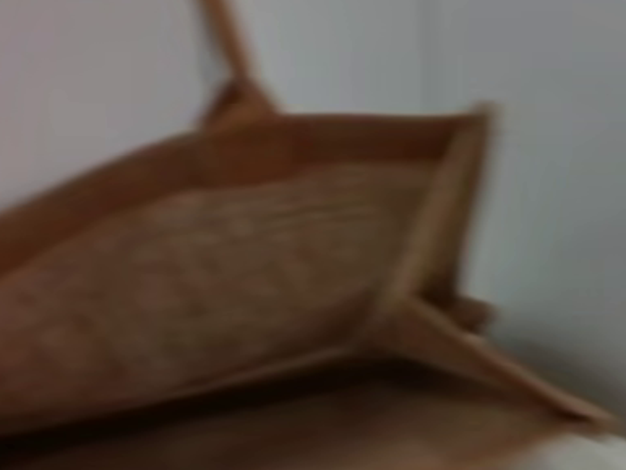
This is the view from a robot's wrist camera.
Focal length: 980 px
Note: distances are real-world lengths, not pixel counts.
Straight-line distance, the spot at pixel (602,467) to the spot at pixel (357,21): 32.5 centimetres.
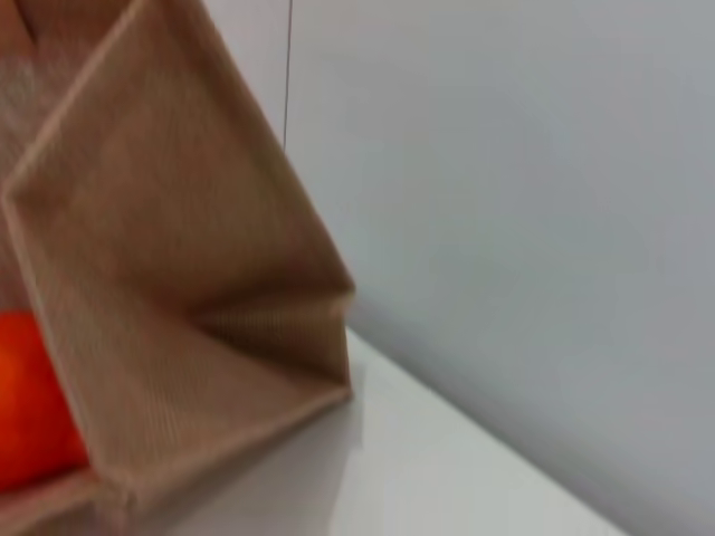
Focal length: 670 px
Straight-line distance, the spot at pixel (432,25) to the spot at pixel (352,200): 13.8 centimetres.
